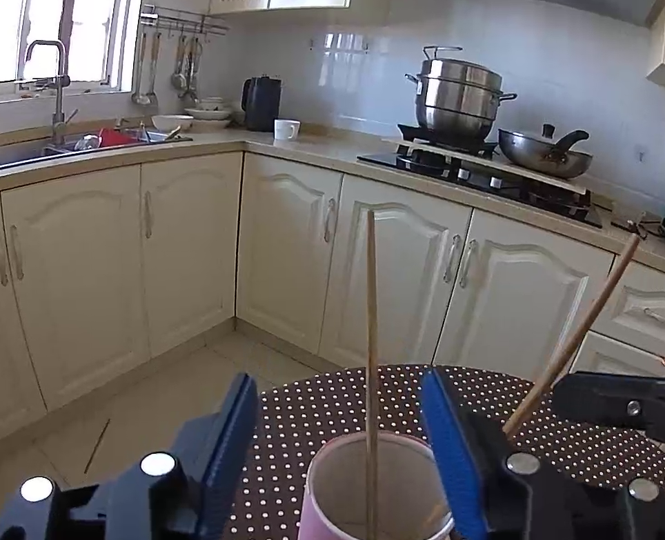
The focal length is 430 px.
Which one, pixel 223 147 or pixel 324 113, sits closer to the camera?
pixel 223 147

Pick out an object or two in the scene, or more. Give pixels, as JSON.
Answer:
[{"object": "pink cup", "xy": [367, 530]}]

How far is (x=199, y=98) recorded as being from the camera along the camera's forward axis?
1.698 metres

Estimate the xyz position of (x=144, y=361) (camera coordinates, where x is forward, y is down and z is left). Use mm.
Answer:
(1231, 286, 593)

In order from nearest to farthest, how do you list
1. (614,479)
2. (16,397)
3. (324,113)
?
(614,479) → (16,397) → (324,113)

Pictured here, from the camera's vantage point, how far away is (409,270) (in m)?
1.145

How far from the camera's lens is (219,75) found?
1743mm

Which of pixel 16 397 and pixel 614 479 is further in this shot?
pixel 16 397

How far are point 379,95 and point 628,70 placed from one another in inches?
38.71

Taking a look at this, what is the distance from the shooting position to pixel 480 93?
1.122m

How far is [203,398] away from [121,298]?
15.25 inches

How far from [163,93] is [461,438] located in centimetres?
180.2

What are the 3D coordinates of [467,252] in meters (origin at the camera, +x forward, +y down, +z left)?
(1.043, -0.044, -0.341)

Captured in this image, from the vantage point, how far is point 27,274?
82.1 cm

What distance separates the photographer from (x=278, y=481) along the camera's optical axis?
0.299m

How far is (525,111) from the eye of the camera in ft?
4.383

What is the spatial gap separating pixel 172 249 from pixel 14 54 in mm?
938

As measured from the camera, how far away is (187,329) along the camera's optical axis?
4.471 feet
